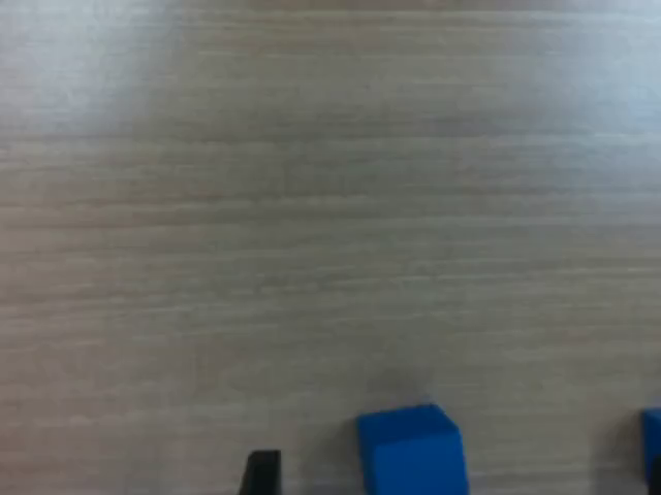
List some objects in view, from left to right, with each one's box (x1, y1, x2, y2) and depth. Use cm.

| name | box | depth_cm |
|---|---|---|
| blue cube | [357, 404, 469, 495] | 17.0 |
| blue cube | [642, 408, 661, 483] | 19.9 |

